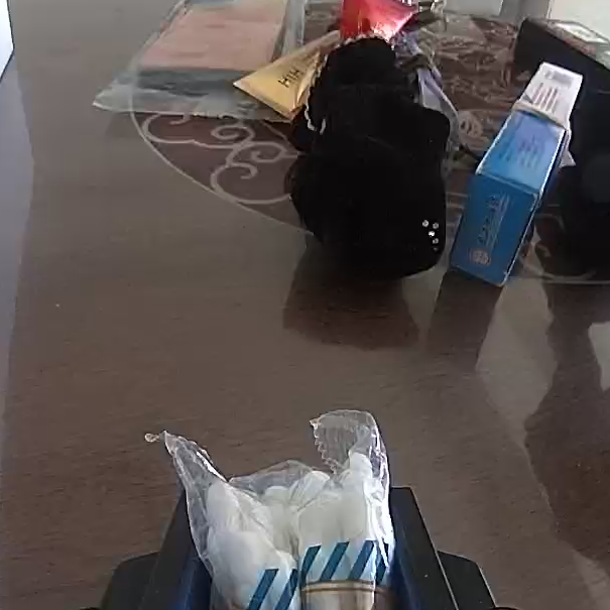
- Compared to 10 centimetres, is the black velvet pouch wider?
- No.
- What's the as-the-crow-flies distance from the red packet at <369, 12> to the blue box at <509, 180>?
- About 17.4 centimetres.
